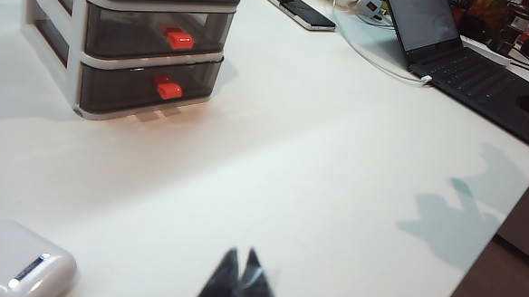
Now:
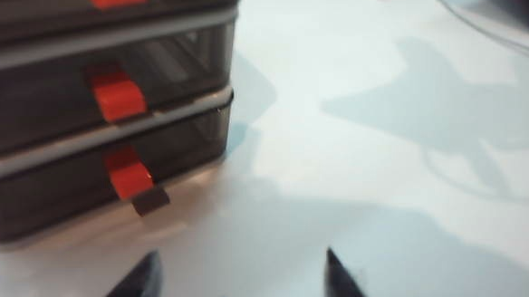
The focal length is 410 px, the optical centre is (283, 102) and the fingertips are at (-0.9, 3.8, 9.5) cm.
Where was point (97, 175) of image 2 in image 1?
[150, 85]
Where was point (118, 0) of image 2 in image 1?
out of view
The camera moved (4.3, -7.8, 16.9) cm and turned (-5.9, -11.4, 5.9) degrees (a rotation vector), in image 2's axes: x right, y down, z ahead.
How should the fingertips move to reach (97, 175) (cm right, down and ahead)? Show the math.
Same point in image 1: (150, 85)
Lens distortion: small
Without the rotation = (150, 85) rotated by (5.9, 11.4, -5.9) degrees = (232, 53)
Parallax in x = 232 − 97 = 135 px
Pixels from centre = 232 − 283 = -51 px
Depth = (focal length × move right − pixels from centre × move ahead) / parallax = (410 × 4.3 − (-51) × 16.9) / 135 = (1763 − (-861.9)) / 135 = 2624.9 / 135 = 19.4 cm
Right of the camera = (x − centre x) × depth / focal length = (97 − 283) × 19.4 / 410 = -8.8 cm
Down from the camera = (y − centre y) × depth / focal length = (175 − 102) × 19.4 / 410 = 3.5 cm
Offset = (right, down, depth) − fingertips = (-8.8, 3.5, 19.4) − (-0.9, 3.8, 9.5) = (-7.9, -0.3, 9.9) cm
Is that point where the fingertips would close? no
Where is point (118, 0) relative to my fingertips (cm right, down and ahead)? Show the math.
Same point in image 1: out of view, so can't triangulate
Depth ≈ 13.6 cm
Right of the camera = (x − centre x) × depth / focal length = (118 − 283) × 13.6 / 410 = -5.5 cm
Down from the camera = (y − centre y) × depth / focal length = (0 − 102) × 13.6 / 410 = -3.4 cm
Offset = (right, down, depth) − fingertips = (-5.5, -3.4, 13.6) − (-0.9, 3.8, 9.5) = (-4.6, -7.2, 4.1) cm
Is that point where the fingertips would close? no
